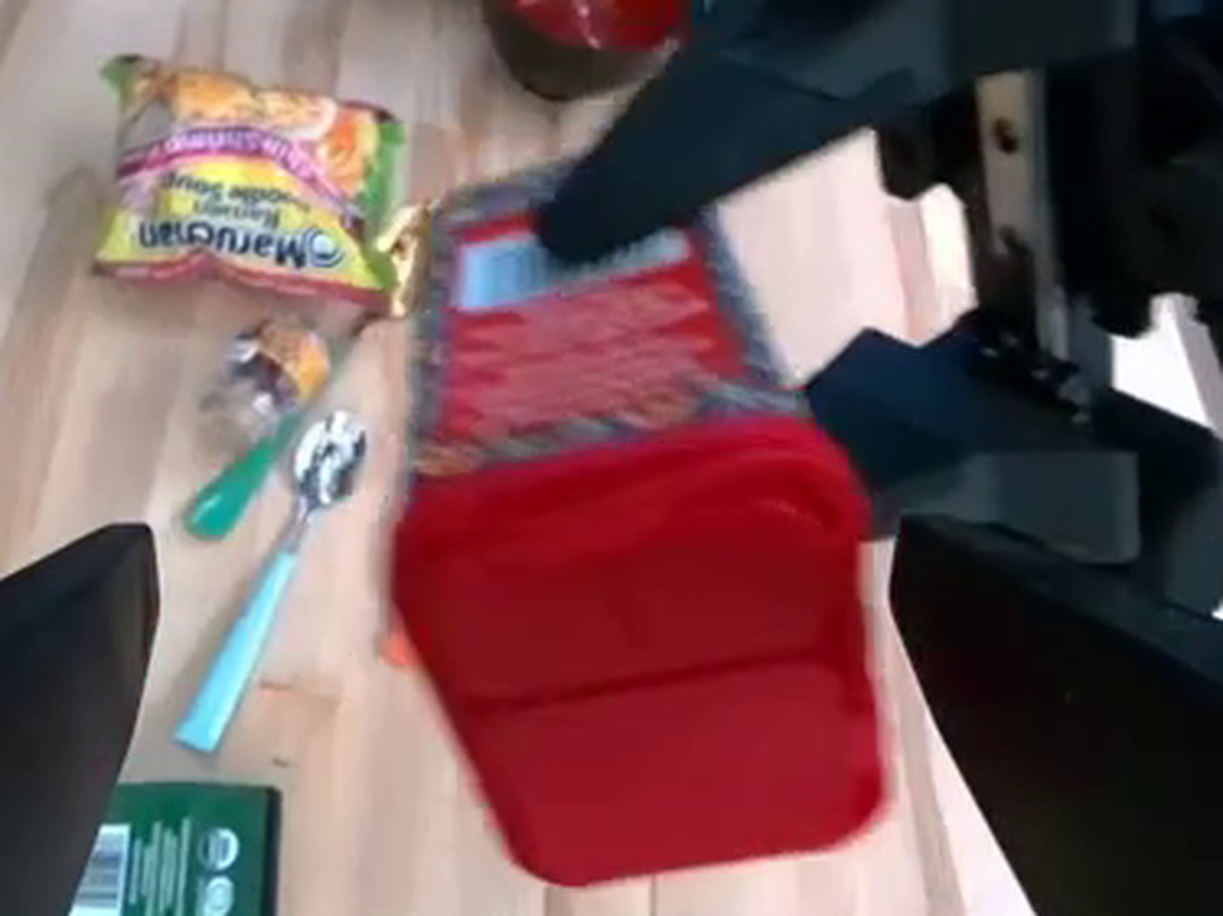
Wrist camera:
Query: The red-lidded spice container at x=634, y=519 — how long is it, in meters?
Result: 0.074 m.
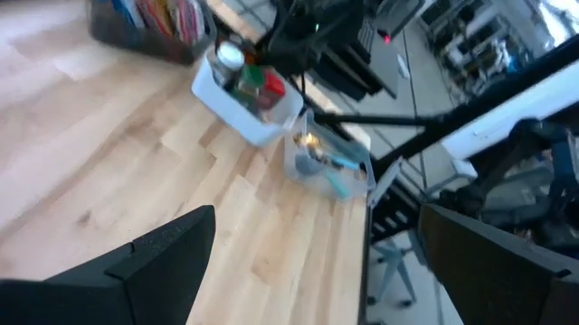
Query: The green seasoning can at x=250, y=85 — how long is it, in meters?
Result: 0.073 m.
